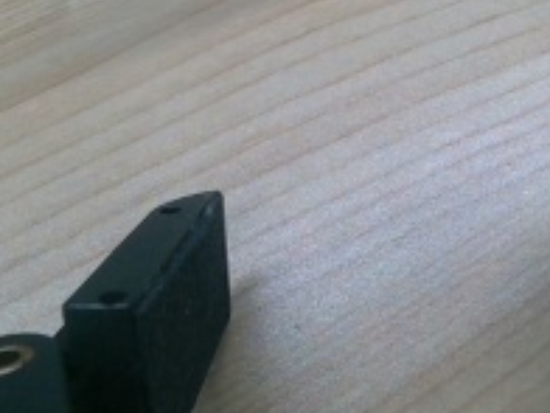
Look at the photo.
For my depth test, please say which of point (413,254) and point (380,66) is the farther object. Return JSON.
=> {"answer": "point (380,66)"}
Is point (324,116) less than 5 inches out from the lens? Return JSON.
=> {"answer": false}
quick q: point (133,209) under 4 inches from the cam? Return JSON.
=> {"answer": false}
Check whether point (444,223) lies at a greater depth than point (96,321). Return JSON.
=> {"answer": true}
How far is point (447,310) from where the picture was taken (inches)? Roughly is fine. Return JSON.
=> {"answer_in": 6}
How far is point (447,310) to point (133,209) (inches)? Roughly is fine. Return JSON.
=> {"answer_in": 3}
